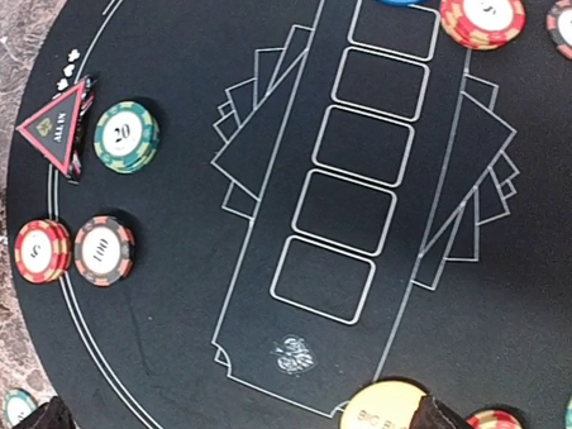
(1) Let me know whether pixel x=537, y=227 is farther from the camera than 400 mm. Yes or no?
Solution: no
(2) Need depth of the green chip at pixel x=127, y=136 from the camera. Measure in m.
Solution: About 0.234 m from the camera.
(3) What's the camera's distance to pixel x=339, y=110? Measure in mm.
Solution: The camera is 221 mm from pixel x=339, y=110.
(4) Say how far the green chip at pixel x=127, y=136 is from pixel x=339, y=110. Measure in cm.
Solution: Around 12.0 cm.
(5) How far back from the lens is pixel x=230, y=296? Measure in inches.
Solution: Estimated at 8.8 in.
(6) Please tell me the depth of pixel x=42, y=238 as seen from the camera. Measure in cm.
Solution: Somewhere near 24.0 cm.
